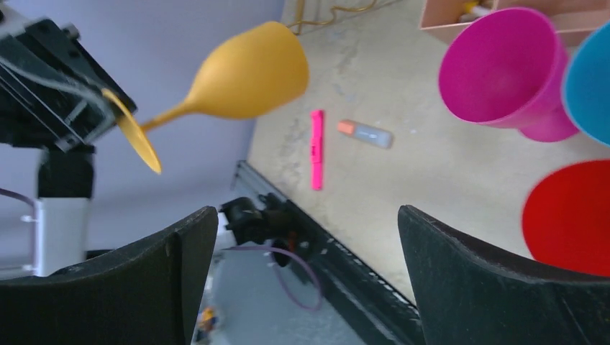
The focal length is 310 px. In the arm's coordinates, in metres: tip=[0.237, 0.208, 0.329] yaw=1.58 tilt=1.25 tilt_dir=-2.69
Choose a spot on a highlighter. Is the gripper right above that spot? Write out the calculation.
Highlighter: at (378, 136)
Going straight down, the gripper lands at: (536, 213)
Offset right in the picture: about -0.204 m
Offset up in the picture: about 0.127 m
Picture right, in the arm's axes = (cos(yaw), sin(yaw)) = (cos(1.58), sin(1.58)) = (-0.009, 1.000)
Picture up, in the arm's axes = (-sin(yaw), cos(yaw)) = (-1.000, -0.009)
Move = offset right * picture right + offset up * picture up = -0.204 * (-0.009, 1.000) + 0.127 * (-1.000, -0.009) = (-0.125, -0.205) m
Goal = tip + move = (0.237, 0.208) + (-0.125, -0.205) = (0.112, 0.003) m
Length of the move = sqrt((-0.125)^2 + (-0.205)^2) = 0.240 m
Lined up (within 0.02 m)? 0.240 >= 0.02, so no
